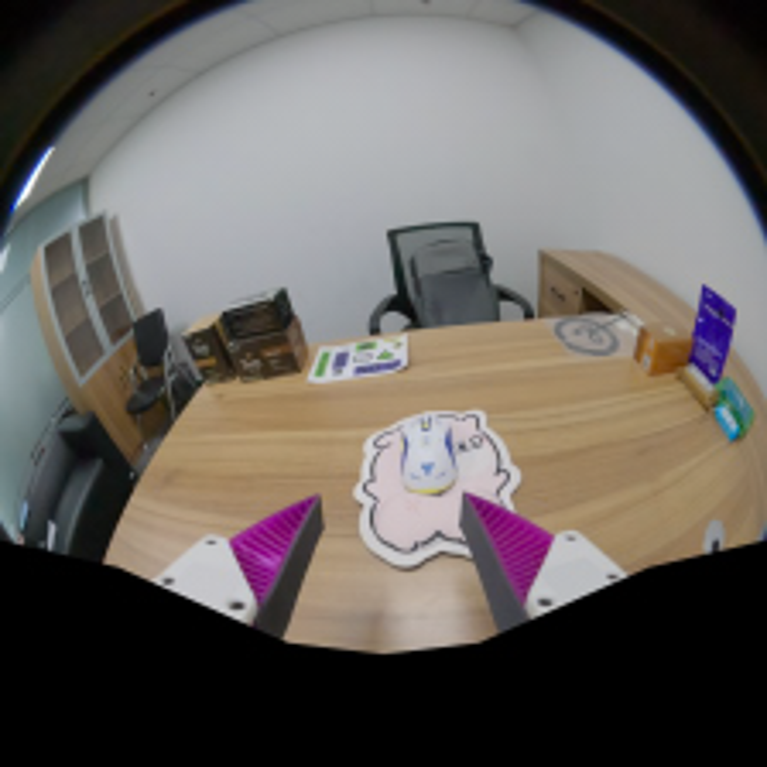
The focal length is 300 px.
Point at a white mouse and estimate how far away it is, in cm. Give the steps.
Position in the image: (429, 467)
Edges: (405, 453), (453, 453)
Size in pixels = 453 - 405 = 48 px
Real size ≈ 5.6 cm
Distance from the camera = focal length · real size / size in pixels = 300 · 5.6 / 48 = 35.0 cm
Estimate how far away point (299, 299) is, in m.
1.767
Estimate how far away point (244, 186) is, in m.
1.337
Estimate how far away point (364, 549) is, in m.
0.286
